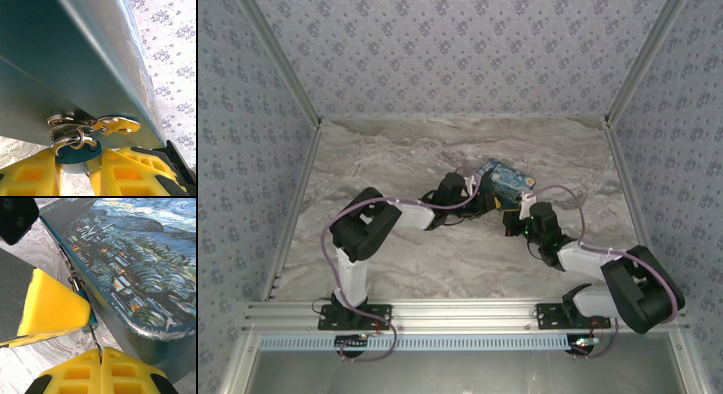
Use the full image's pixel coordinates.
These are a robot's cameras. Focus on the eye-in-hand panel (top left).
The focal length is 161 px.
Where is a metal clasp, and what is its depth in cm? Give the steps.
Location: (115, 124)
Endpoints: (92, 126), (139, 124)
Size in pixels = √((139 - 92)² + (126 - 124)²) = 47 px
Actual size ≈ 2.0 cm
Depth = focal length × actual size / size in pixels = 161 × 2.0 / 47 = 6.9 cm
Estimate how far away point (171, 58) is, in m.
0.50
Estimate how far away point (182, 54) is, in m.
0.48
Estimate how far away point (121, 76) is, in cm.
4.4
